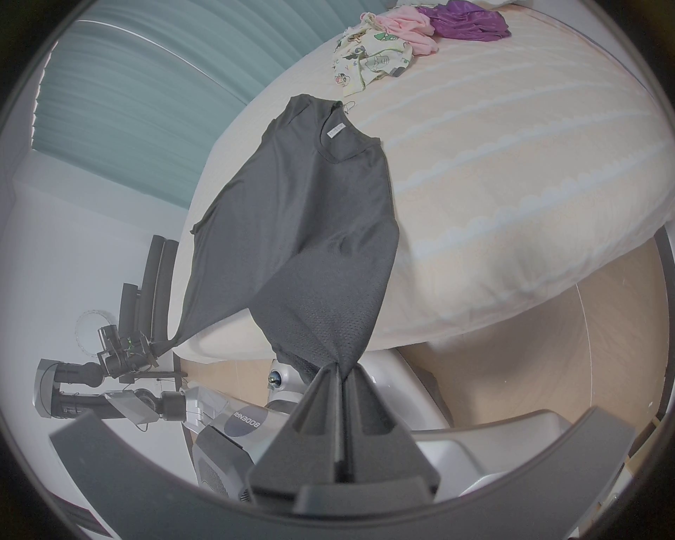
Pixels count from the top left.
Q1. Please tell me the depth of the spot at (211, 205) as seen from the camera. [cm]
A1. Approximately 50.8 cm.

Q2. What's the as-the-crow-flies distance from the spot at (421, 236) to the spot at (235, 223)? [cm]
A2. Roughly 38.2 cm.

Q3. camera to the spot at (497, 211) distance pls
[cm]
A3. 12.5 cm, roughly.

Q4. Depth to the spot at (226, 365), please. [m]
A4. The spot at (226, 365) sits about 1.069 m away.

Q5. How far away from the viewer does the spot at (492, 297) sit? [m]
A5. The spot at (492, 297) sits about 0.129 m away.

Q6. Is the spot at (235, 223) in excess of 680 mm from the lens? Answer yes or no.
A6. No.

